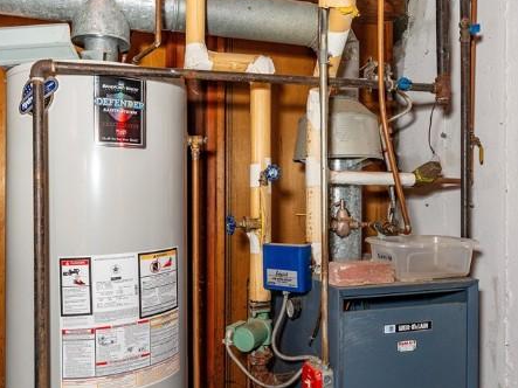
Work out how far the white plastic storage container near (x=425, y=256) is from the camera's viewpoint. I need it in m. 1.869 m
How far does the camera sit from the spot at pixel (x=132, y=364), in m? 1.611 m
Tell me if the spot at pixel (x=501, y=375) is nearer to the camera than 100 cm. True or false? false
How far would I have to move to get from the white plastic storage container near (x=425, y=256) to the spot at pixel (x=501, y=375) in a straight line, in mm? 680 mm
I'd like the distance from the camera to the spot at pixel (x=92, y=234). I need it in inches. 61.7 in
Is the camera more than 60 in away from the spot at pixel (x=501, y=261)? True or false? true
